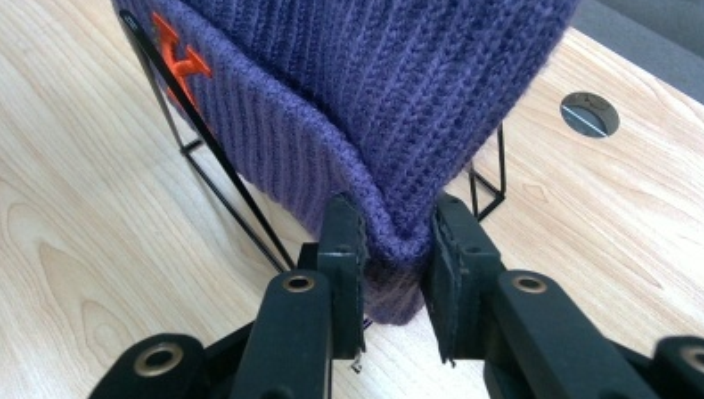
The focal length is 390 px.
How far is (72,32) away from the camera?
35.6 cm

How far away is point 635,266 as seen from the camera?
265mm

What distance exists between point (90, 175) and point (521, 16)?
316mm

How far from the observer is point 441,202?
0.333ft

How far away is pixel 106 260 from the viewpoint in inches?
10.33

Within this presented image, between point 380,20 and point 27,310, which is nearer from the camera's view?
point 380,20

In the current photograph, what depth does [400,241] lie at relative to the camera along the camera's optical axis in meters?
0.09

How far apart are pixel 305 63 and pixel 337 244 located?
3.22 inches

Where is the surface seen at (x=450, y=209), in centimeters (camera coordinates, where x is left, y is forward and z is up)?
(-2.4, 9.5, -0.2)

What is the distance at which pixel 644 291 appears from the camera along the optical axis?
0.845ft

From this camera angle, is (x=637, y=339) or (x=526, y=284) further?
(x=637, y=339)

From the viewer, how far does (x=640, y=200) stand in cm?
28.8

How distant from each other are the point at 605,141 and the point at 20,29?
0.52 metres

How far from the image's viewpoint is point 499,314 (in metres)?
0.07

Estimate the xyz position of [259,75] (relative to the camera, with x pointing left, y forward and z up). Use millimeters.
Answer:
(28, 117, 37)

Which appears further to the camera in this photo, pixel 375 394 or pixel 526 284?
pixel 375 394

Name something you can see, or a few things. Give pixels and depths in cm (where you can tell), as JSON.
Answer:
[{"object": "beanie", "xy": [375, 82], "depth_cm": 9.5}, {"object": "wire stand", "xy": [204, 154]}]

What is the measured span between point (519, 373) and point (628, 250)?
0.27 metres
